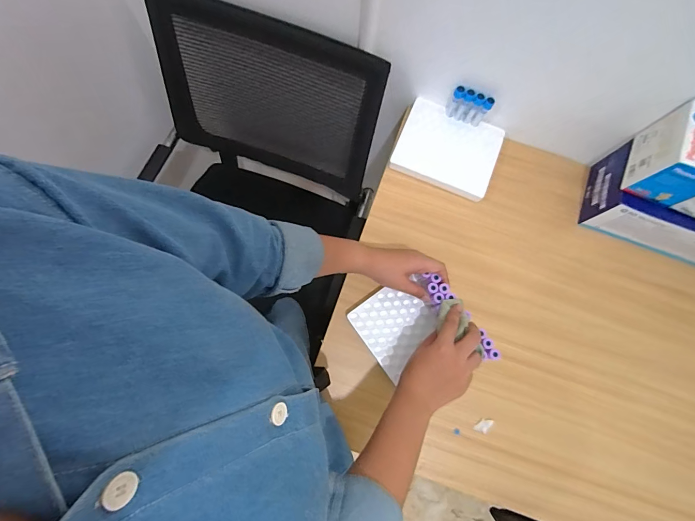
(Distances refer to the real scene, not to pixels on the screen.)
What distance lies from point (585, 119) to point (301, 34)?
478mm

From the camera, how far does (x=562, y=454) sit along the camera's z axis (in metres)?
0.520

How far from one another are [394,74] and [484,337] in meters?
0.449

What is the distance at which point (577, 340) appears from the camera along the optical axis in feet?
1.824

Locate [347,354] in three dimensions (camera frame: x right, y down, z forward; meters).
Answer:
(0.000, 0.149, 0.546)

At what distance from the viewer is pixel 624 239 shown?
1.953 feet

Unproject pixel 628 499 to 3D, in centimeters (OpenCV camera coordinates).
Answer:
(41.7, 35.4, 51.0)

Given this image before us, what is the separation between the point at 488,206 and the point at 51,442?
2.022 feet

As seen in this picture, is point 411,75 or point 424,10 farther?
point 411,75

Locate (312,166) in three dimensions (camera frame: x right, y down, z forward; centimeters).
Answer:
(-9.3, -25.1, 91.4)

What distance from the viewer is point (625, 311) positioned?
22.54 inches

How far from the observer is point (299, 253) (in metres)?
0.413

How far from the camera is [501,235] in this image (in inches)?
23.48

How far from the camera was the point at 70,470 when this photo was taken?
15.2 cm

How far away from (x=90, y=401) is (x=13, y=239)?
0.280ft

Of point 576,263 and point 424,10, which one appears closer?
point 424,10

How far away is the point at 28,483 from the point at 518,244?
63.6 cm

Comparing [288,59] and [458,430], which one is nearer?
[458,430]

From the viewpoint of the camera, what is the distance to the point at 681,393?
54.3 centimetres

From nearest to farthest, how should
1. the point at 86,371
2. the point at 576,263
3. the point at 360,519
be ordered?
the point at 86,371 → the point at 360,519 → the point at 576,263

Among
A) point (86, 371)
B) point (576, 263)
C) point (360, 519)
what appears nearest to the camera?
point (86, 371)

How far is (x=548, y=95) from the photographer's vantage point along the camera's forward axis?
1.818 ft

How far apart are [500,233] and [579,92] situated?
24.2cm
